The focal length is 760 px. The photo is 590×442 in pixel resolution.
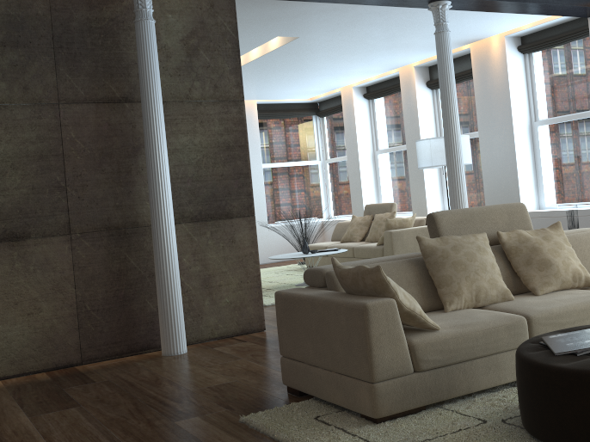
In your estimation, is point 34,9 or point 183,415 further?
point 34,9

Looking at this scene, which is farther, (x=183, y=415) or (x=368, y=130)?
(x=368, y=130)

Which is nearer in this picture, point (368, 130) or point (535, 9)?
point (535, 9)

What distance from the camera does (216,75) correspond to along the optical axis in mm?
6509

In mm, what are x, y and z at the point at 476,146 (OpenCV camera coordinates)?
(2662, -1088, 10989)

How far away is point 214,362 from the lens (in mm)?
5541

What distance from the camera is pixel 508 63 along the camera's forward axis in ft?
32.2

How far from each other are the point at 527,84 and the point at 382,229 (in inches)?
113

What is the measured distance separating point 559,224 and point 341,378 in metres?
2.01

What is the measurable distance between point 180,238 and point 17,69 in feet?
5.88

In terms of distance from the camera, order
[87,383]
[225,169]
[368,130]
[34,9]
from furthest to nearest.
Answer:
[368,130] > [225,169] > [34,9] > [87,383]

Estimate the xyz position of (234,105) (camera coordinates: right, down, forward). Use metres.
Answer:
(-0.52, -1.00, 6.58)

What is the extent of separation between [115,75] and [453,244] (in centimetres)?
317

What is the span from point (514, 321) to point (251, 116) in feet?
34.7

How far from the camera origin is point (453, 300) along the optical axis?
426 cm

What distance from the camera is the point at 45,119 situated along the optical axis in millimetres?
5883

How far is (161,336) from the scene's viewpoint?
6.03 m

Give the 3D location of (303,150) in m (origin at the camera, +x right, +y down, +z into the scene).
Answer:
(0.16, -1.39, 14.93)

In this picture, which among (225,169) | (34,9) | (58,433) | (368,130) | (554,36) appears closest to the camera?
(58,433)

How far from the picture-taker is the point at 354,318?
3.63 meters

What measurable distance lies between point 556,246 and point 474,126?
21.7ft

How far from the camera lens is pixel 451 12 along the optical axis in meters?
8.18

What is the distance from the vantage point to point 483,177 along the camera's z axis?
10.4 meters
